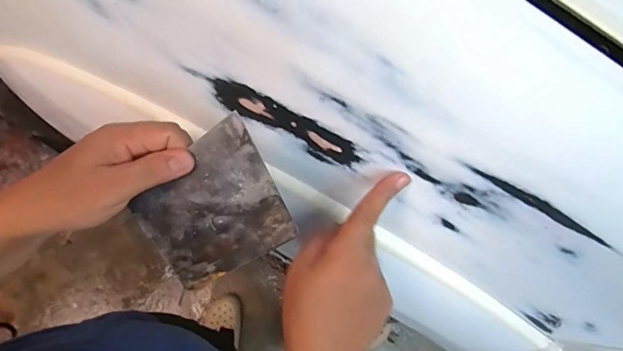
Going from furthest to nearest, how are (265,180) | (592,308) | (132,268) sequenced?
(132,268) → (592,308) → (265,180)

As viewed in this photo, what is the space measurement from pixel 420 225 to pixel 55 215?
293 mm

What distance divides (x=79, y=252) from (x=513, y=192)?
1517 millimetres

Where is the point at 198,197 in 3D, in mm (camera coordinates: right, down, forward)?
(-87, 17, 313)

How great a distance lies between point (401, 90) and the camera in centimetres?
27.4

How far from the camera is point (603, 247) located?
0.311 m

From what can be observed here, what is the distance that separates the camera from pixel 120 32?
13.43 inches

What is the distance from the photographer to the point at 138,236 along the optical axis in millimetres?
1444

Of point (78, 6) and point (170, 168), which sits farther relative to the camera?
point (78, 6)

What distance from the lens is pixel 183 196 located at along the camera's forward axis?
318 millimetres

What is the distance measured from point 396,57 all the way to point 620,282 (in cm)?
27.0

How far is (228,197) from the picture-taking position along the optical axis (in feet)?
0.989

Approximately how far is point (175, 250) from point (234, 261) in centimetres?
5.8

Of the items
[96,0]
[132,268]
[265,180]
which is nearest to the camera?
[265,180]

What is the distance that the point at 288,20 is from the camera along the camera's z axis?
27.0 cm

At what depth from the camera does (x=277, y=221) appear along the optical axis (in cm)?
29.2

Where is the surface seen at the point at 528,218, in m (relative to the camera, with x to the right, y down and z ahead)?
(0.169, 0.033, 0.317)

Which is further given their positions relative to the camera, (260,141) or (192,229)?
(260,141)

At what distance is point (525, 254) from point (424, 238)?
8.5cm

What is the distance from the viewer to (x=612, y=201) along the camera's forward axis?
290 millimetres

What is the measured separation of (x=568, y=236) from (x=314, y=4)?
0.848ft

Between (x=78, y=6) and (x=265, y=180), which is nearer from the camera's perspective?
(x=265, y=180)

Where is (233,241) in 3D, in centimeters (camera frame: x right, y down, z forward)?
(-6.0, 5.1, 31.3)
